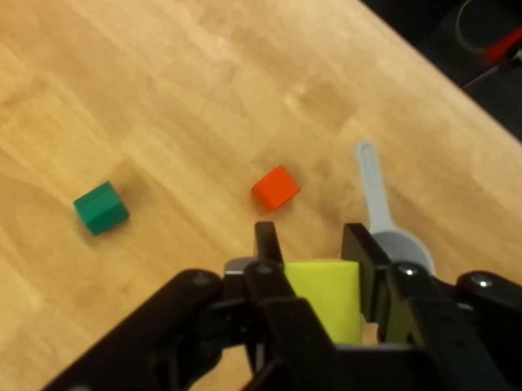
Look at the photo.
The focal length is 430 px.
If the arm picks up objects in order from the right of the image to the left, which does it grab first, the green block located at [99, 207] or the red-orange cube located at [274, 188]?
the red-orange cube
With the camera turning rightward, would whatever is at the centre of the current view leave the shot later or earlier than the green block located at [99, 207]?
later
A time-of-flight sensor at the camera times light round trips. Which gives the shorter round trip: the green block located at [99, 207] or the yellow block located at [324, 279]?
the yellow block
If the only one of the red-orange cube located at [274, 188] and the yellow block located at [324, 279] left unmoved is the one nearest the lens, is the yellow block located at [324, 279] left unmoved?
yes
